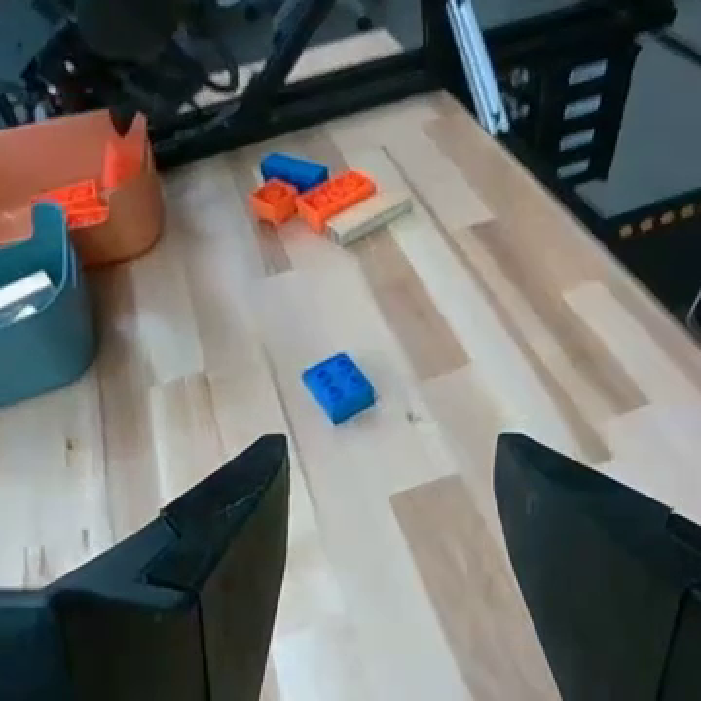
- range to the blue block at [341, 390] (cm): 41
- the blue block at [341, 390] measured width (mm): 34
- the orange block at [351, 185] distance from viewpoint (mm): 564
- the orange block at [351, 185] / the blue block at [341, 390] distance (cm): 23
